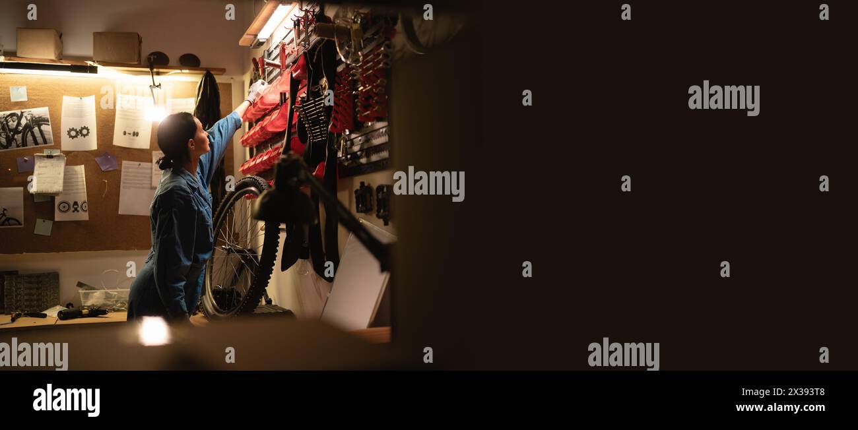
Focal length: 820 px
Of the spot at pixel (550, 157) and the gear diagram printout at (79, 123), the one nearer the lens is the spot at pixel (550, 157).
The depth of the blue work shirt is 3.05 m.
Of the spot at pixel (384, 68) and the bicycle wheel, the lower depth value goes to the spot at pixel (384, 68).
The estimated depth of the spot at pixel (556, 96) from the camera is 2.43 m.
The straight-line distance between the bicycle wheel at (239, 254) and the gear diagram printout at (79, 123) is 1.28 m.
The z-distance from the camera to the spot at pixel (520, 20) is 2.43 m.
